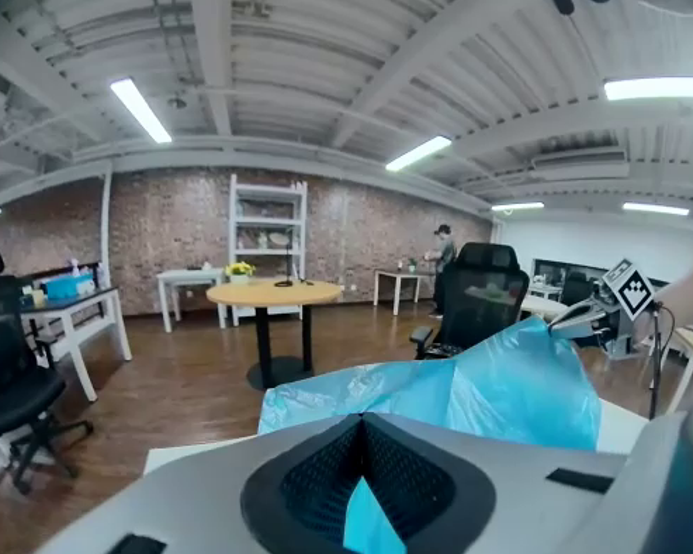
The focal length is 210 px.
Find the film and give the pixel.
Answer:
(376, 553)

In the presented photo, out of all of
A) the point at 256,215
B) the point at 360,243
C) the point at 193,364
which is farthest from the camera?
the point at 360,243

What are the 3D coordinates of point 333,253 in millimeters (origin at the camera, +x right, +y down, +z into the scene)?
(-234, -430, 3906)

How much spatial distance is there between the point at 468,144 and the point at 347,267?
2907 mm

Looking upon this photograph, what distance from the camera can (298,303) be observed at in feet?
4.005

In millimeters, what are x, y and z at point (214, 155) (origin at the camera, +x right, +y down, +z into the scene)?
(-2099, -1981, 2914)

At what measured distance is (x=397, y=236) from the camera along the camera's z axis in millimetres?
4453

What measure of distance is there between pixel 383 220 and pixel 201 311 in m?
3.762

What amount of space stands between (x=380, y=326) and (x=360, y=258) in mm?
1606

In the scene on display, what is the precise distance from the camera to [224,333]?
241.7cm

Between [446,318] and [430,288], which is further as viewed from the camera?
[430,288]

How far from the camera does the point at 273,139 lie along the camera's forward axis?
2743 millimetres

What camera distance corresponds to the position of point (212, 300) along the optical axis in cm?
118.3

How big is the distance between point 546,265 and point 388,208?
4.445m

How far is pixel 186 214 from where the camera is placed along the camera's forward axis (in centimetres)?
285.2

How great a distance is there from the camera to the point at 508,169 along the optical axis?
132.43 inches

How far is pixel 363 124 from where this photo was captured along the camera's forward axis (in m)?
2.875

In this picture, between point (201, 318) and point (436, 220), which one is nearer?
point (201, 318)
